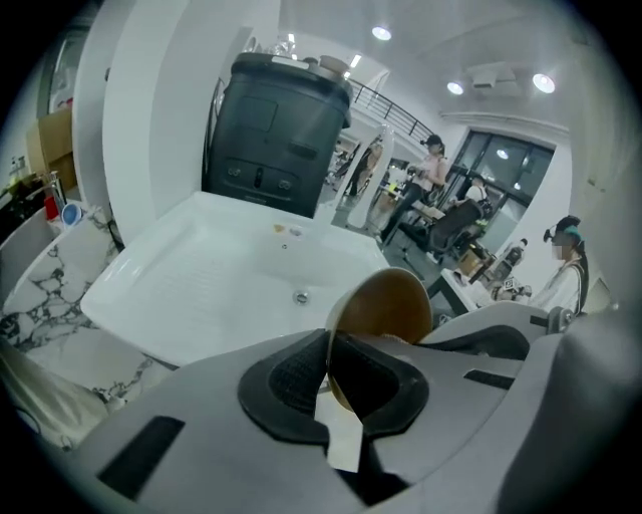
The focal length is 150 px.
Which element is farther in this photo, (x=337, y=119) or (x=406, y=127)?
(x=406, y=127)

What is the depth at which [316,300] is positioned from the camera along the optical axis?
1.670 ft

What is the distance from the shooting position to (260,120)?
1.457 feet

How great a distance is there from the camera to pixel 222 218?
401 mm

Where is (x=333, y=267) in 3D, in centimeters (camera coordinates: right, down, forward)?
(2.7, 4.0, 53.4)

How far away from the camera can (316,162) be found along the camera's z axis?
58.8 cm

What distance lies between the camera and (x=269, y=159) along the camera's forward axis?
21.31 inches

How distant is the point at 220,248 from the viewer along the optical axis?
35.9 cm

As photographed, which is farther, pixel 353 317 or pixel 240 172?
pixel 240 172

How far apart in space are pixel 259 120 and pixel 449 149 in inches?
266.76

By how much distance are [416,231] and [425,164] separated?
96.4 cm

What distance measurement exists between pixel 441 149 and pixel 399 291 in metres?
2.332

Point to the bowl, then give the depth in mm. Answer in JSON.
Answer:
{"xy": [386, 306], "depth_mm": 136}

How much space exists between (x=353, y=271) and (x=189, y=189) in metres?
0.630

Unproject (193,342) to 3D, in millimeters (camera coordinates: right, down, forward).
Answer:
(-232, 152, 196)

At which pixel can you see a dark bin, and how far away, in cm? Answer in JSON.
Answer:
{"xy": [276, 142], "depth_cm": 50.5}

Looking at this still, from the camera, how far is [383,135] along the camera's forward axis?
0.680 ft

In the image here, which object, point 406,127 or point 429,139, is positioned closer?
point 429,139

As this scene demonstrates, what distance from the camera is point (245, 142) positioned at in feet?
1.592
